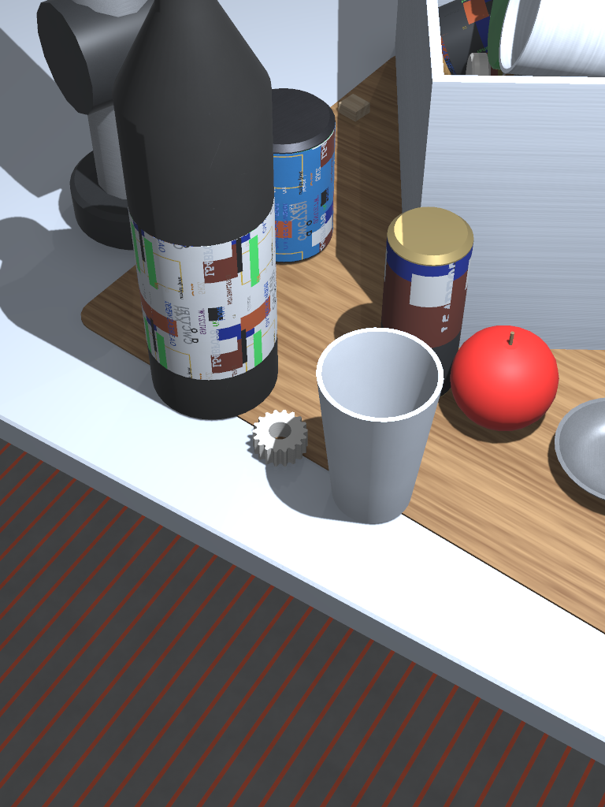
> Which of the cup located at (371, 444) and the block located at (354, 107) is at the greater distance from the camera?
The block is the farther one.
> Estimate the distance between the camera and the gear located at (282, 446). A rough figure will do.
It's about 787 mm away.
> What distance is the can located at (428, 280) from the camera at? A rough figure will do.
The can located at (428, 280) sits about 741 mm away.
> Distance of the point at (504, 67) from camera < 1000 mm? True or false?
True.
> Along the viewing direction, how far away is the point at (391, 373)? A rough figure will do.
The camera is 741 mm from the point at (391, 373).
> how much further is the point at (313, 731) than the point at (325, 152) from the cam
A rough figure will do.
I'd say 806 mm.
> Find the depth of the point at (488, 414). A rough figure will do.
781 mm.
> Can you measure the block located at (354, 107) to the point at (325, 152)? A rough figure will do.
Looks like 189 mm.
